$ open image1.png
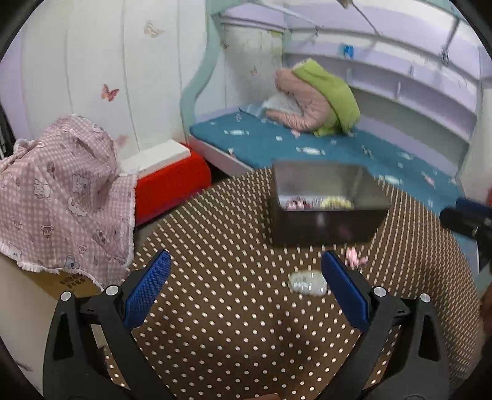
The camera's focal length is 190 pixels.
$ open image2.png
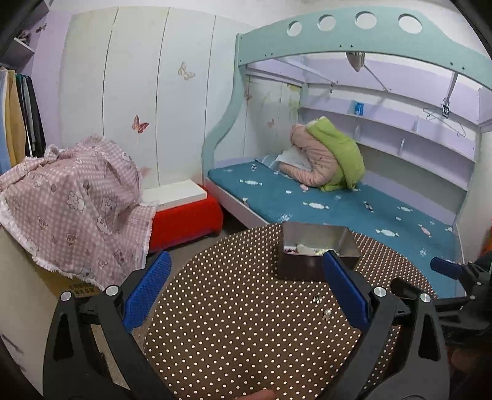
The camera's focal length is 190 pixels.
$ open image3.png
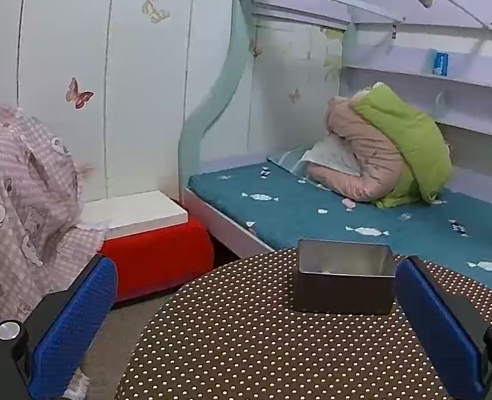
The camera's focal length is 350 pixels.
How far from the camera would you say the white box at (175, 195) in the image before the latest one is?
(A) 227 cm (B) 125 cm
(B)
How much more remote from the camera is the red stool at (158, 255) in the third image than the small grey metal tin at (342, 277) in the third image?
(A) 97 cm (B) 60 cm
(A)
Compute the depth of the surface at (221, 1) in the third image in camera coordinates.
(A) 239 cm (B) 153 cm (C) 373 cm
(B)
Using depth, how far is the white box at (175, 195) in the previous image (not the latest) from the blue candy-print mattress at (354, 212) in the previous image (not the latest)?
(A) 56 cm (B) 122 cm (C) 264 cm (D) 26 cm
(B)
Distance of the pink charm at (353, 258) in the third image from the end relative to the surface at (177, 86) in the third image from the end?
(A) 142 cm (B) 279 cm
(A)
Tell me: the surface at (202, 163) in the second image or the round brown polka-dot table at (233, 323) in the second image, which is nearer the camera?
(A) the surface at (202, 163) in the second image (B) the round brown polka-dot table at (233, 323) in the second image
(B)
